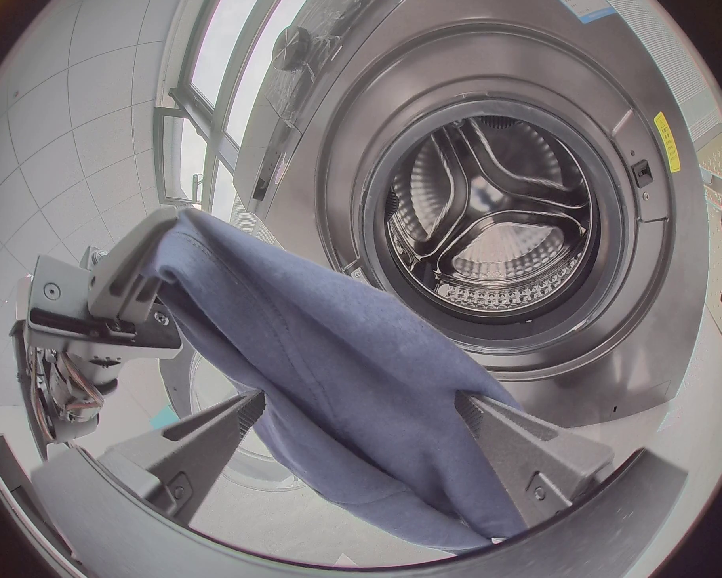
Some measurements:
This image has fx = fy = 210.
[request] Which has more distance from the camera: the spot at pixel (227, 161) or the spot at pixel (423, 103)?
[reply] spot at pixel (227, 161)
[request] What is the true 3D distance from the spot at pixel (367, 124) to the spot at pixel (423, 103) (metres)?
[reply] 0.064
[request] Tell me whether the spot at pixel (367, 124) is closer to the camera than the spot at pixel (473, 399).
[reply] nope
